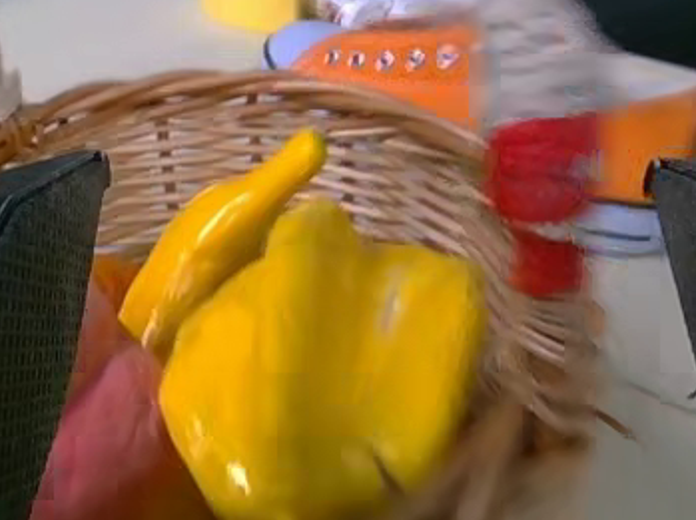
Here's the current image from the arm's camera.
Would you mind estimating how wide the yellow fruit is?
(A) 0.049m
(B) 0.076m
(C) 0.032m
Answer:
B
